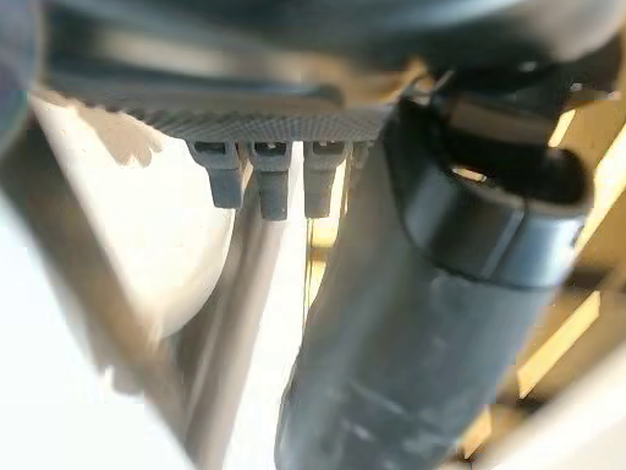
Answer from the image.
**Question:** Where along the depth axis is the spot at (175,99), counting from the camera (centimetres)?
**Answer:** Approximately 6.2 cm.

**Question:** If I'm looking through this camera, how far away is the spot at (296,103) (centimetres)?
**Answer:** Looks like 6.3 cm.

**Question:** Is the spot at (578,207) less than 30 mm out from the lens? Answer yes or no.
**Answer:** No.

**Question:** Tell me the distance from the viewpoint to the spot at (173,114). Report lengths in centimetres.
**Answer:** The depth is 7.4 cm.

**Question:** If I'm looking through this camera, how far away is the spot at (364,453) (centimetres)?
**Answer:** Approximately 7.0 cm.

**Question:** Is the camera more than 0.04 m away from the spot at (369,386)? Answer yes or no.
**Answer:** Yes.

